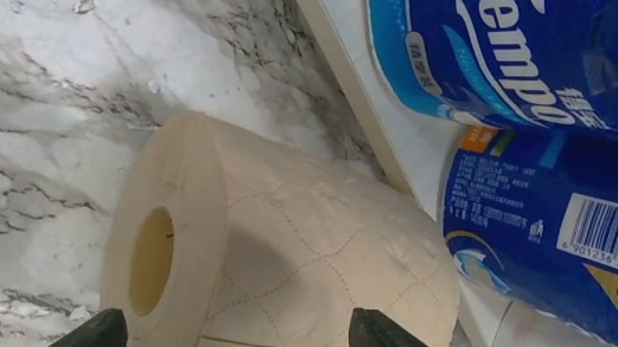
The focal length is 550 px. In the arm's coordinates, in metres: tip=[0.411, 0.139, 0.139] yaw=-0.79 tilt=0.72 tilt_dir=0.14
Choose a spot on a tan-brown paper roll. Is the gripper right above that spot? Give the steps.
Tan-brown paper roll: pixel (249, 247)
Going straight down, the gripper lands at: (210, 294)
Offset right in the picture ≈ 0.013 m
Offset up in the picture ≈ 0.013 m
Picture right, in the arm's axes = (cos(yaw), sin(yaw)) = (cos(-0.79), sin(-0.79)) = (0.704, -0.710)
Picture up, in the arm's axes = (-sin(yaw), cos(yaw)) = (0.710, 0.704)
Move = offset right × picture right + offset up × picture up = 0.013 × (0.704, -0.710) + 0.013 × (0.710, 0.704) = (0.018, 0.000) m
New position = tip + move = (0.411, 0.139) + (0.018, 0.000) = (0.429, 0.139) m
Distance to move = √(0.018² + 0.000²) = 0.018 m
Lined up (within 0.02 m)? 0.018 < 0.02, so yes
